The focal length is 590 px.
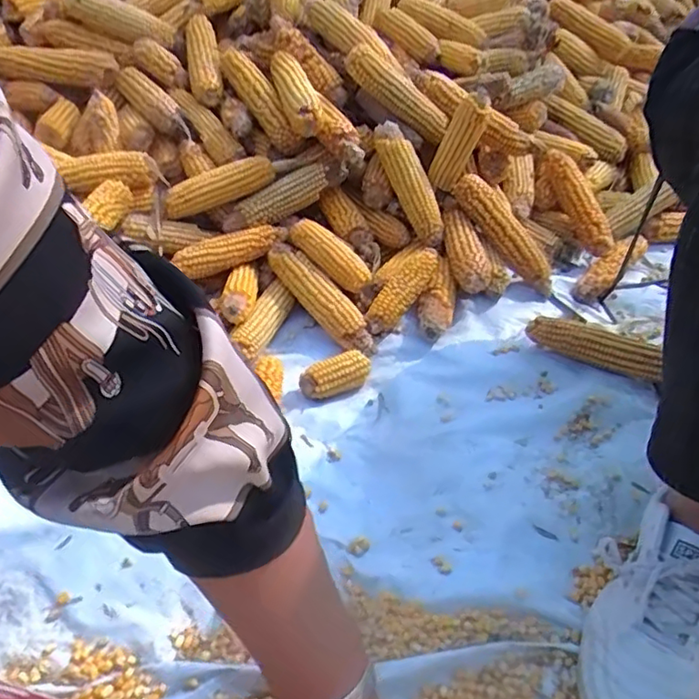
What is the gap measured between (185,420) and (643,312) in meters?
0.776

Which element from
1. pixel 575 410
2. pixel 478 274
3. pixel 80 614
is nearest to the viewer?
pixel 80 614

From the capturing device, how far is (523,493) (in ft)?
1.996

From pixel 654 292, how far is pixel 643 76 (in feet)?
2.081

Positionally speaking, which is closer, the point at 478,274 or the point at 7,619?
the point at 7,619

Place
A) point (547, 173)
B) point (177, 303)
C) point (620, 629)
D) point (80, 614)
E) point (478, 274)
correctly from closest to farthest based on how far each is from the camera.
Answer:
point (177, 303), point (620, 629), point (80, 614), point (478, 274), point (547, 173)

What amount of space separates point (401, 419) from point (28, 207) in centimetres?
55.3

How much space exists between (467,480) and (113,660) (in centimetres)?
37.5

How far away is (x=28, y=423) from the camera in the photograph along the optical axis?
23.1 cm

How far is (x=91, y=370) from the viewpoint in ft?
0.761

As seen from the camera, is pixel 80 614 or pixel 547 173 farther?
pixel 547 173

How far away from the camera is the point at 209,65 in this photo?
877mm

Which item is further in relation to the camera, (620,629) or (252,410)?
(620,629)

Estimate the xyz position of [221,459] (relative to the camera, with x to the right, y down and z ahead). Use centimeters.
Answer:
(-5.7, 4.9, 26.3)

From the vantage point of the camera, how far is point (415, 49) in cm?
91.2

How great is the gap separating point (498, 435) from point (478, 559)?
166mm

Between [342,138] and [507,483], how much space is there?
493 millimetres

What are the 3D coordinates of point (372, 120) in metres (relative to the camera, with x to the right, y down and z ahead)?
(0.034, -0.336, 0.872)

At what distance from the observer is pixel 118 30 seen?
0.903 metres

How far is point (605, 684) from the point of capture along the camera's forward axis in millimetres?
424

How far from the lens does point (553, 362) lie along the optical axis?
2.489 ft

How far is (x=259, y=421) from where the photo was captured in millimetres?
285

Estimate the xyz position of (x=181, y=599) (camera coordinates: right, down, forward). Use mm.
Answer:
(-161, 239, 567)
